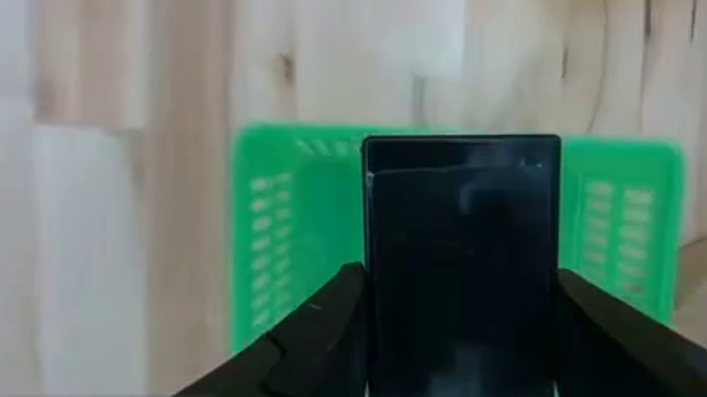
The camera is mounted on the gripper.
Operator: What is the distance between the camera and the surface at (436, 365)?
Robot: About 96 millimetres.
Operator: Please report the distance between the lens and the surface at (367, 288).
Robot: Estimated at 96 millimetres.
Operator: Not the pixel distance, the real one: how far is the surface at (431, 9) from the surface at (436, 365)?
Robot: Just about 174 millimetres.
Operator: please estimate depth for the surface at (212, 135)
Robot: About 238 millimetres.
Operator: What depth does the camera see the surface at (411, 108) at?
Robot: That's 236 millimetres.
Operator: How far off is the surface at (431, 9) from whoever took this picture?
Robot: It's about 231 millimetres away.
Operator: Camera distance of the surface at (443, 36)?
Robot: 232 millimetres or so.
